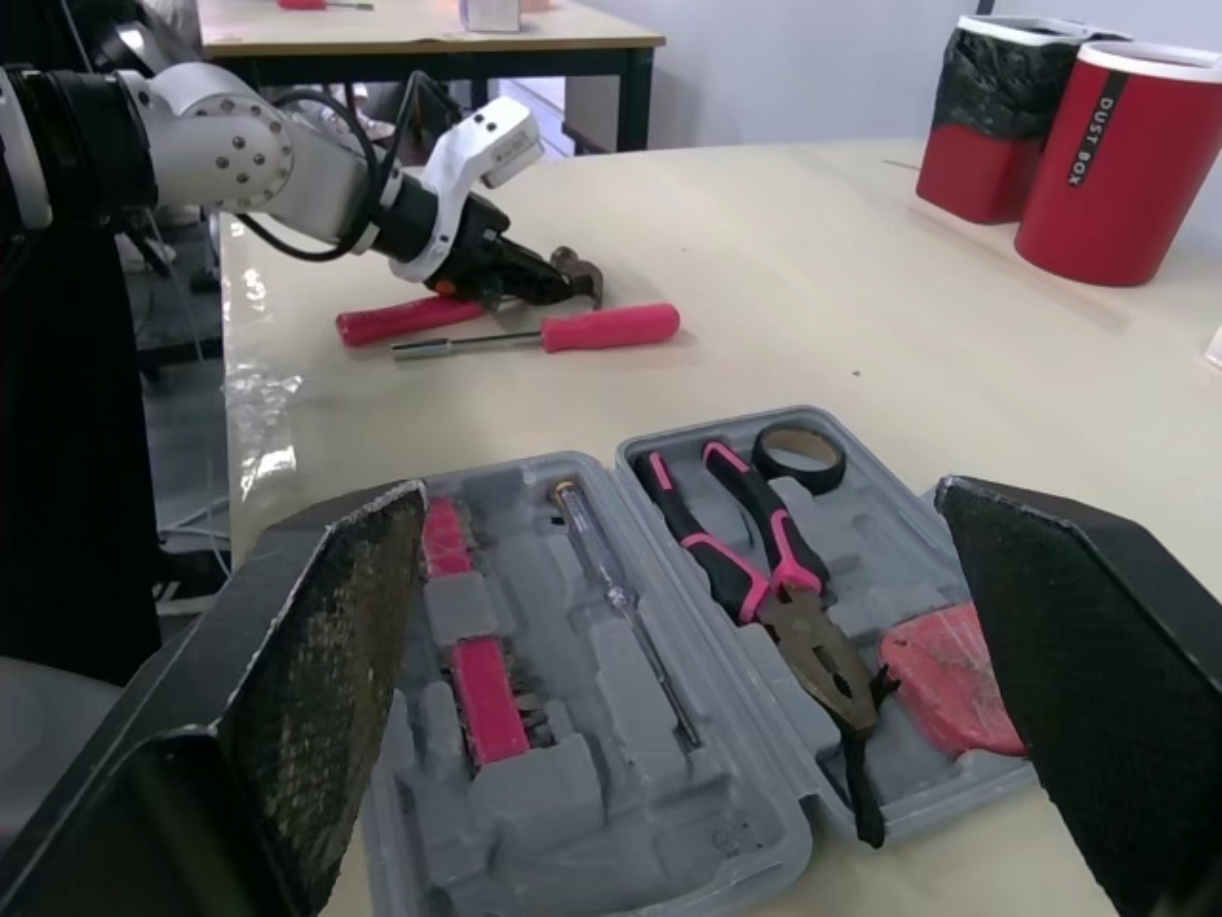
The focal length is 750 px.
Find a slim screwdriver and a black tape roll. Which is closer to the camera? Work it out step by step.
Slim screwdriver: at (631, 325), depth ≈ 45.3 cm
Black tape roll: at (783, 438), depth ≈ 36.5 cm
Comparison: 36.5 < 45.3
Answer: black tape roll
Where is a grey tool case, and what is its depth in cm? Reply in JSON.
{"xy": [613, 820], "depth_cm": 22.1}
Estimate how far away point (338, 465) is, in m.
0.366
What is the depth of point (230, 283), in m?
0.501
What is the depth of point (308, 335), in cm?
46.0
